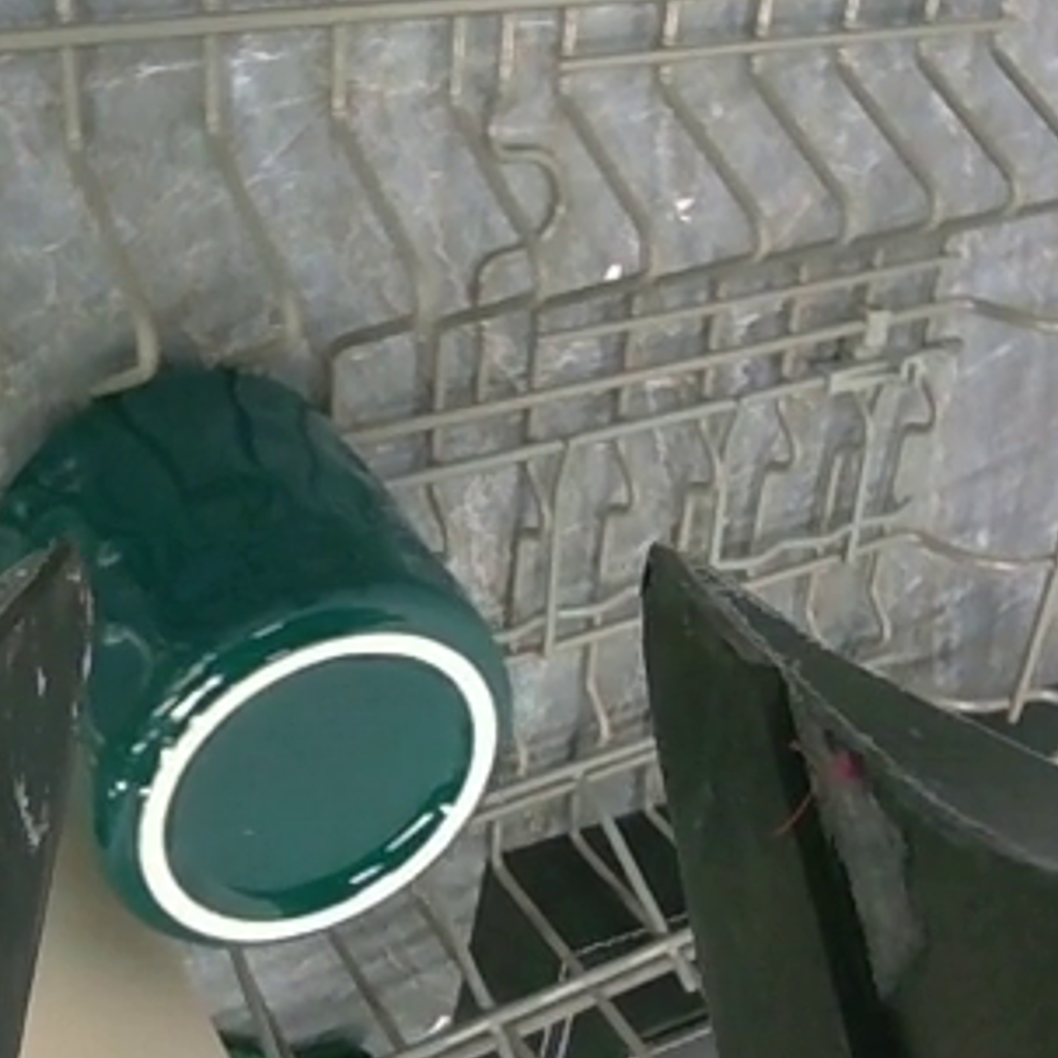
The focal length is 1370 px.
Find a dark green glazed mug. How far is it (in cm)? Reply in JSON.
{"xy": [298, 700], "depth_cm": 23.3}
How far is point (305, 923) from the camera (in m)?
0.257
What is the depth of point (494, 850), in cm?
42.7
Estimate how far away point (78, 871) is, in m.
0.277
